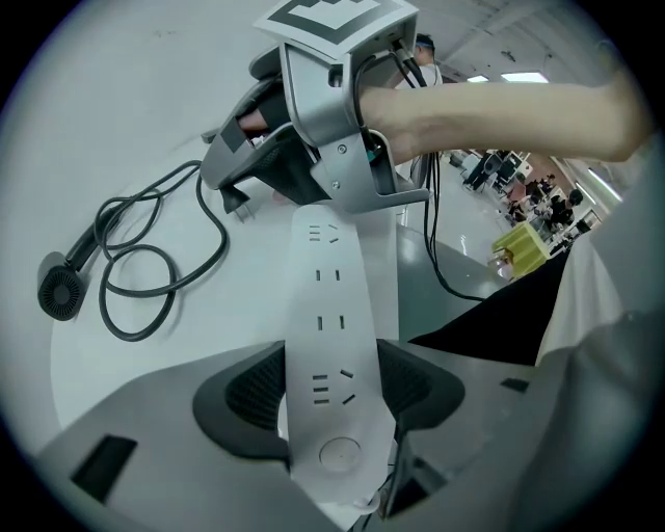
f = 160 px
### Which has the lower depth value, pixel (x=477, y=255) or the white power strip located at (x=330, y=291)?
white power strip located at (x=330, y=291)

### distance the white power strip located at (x=330, y=291) and pixel (x=417, y=286)
I need it in centimetres.
113.5

### Next: depth of pixel (x=448, y=221) minus depth of pixel (x=209, y=143). I need it in centimetres.
124.6

### Pixel (x=323, y=152): less than 5 cm from camera? (Y/N)
N.

